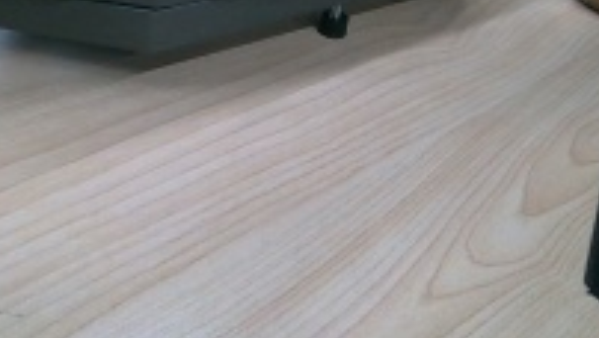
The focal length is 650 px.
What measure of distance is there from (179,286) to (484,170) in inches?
5.62

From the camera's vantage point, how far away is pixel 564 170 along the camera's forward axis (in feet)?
0.944

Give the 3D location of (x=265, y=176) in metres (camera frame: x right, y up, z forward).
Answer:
(-0.013, -0.003, 0.241)

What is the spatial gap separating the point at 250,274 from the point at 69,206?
64 mm

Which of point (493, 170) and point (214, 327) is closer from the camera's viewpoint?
point (214, 327)

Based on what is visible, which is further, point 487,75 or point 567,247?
point 487,75

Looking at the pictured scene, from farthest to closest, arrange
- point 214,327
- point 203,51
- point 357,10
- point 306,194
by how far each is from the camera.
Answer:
point 357,10
point 203,51
point 306,194
point 214,327

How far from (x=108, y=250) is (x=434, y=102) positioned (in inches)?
6.96

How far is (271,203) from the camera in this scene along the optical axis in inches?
9.07

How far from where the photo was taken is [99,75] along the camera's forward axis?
0.874 ft

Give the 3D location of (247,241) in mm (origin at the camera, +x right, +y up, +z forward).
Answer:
(-18, -24, 213)

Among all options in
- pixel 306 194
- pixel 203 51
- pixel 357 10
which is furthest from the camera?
pixel 357 10

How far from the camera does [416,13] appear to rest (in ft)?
1.262

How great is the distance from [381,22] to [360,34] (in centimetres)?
2.3

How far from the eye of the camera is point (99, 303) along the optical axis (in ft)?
0.590

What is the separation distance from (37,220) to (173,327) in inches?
2.28

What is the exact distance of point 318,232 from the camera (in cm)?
22.4

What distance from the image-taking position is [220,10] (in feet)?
0.872

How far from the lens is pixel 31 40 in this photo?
27.6 centimetres

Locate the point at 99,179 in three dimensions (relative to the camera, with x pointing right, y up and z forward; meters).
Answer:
(-0.070, -0.004, 0.218)

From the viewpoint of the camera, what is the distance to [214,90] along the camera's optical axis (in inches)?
10.96

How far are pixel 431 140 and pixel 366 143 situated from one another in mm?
31

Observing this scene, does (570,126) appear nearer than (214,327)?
No
